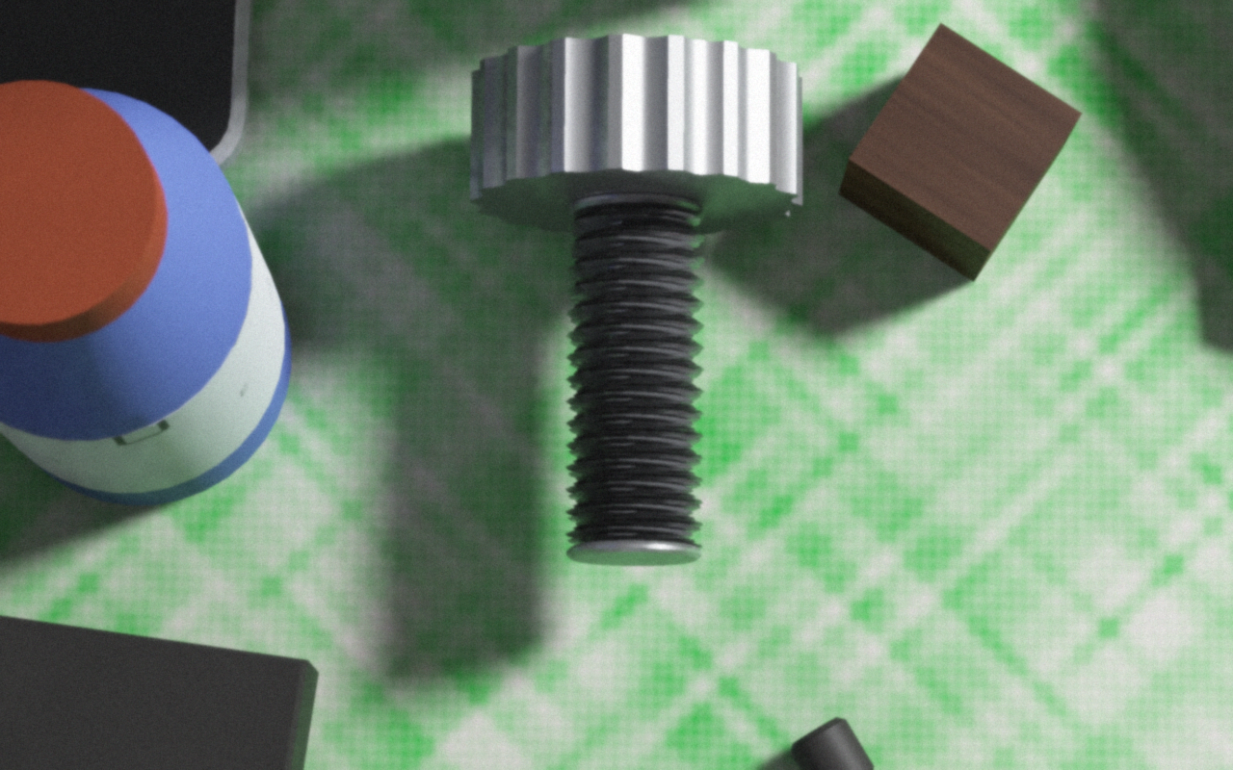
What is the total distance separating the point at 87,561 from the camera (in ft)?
1.829

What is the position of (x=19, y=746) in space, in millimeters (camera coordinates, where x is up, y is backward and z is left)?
(-51, -530, 84)

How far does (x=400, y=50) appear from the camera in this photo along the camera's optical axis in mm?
570

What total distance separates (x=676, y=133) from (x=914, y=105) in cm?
4.3

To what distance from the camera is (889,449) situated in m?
0.561

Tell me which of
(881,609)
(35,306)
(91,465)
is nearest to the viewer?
(35,306)

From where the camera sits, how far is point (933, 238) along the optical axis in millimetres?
555

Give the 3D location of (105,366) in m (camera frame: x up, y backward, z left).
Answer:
(0.002, -0.472, 0.064)

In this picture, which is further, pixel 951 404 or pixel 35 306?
pixel 951 404

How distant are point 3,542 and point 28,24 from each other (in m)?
0.078

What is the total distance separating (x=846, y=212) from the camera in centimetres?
56.7

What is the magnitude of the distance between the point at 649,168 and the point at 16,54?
4.12 inches

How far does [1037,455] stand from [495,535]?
0.082m

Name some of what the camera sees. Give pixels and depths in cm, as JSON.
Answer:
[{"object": "bolt", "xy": [637, 218], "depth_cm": 53.5}]

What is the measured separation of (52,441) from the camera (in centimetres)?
49.5

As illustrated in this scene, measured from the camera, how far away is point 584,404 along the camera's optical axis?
1.753ft

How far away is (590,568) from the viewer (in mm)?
558

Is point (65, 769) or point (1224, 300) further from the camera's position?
point (1224, 300)
